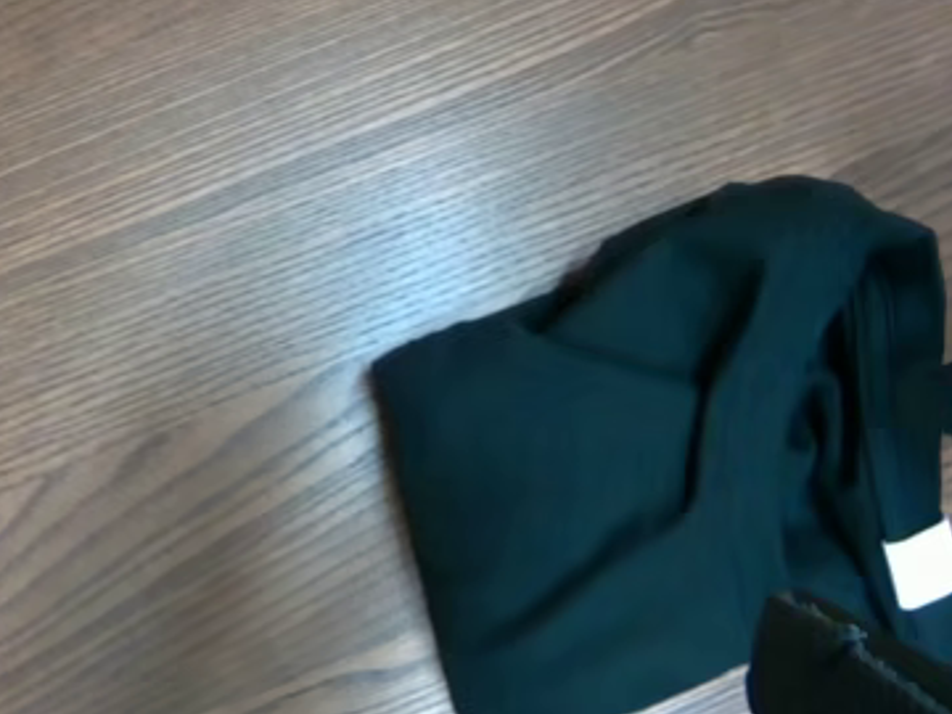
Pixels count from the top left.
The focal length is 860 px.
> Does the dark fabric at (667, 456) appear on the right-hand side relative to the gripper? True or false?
True.
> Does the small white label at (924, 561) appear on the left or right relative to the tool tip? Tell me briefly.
Right, that's it.
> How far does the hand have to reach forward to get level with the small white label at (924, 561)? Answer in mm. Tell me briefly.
Approx. 173 mm.
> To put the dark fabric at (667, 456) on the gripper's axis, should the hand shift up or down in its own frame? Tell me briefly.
Go down.
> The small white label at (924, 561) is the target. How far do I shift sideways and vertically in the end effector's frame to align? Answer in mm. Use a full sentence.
The gripper should go 213 mm to the right and 149 mm down.
